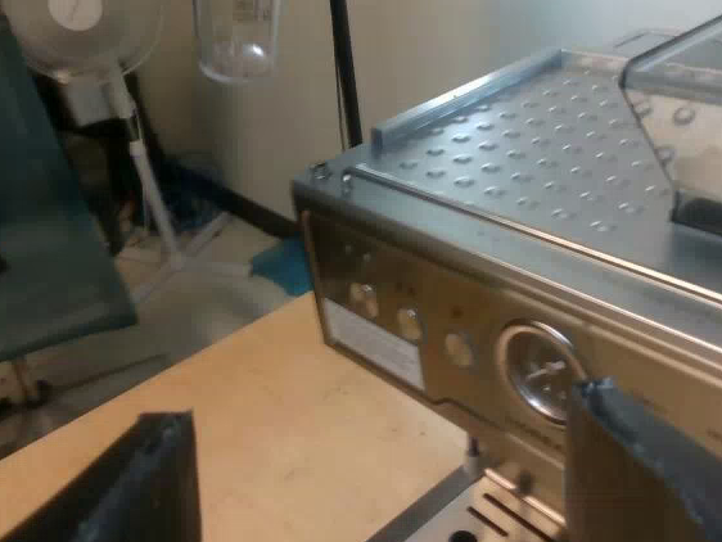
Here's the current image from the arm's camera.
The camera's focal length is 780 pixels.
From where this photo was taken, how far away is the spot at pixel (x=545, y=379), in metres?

around 0.293 m

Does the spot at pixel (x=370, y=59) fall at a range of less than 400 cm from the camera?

yes

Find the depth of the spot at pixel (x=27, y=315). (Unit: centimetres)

around 141.1 cm

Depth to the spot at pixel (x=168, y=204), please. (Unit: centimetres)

around 271.3 cm

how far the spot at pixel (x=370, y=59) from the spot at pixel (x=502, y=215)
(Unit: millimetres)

around 1480 mm

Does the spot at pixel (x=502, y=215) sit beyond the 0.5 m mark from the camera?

no

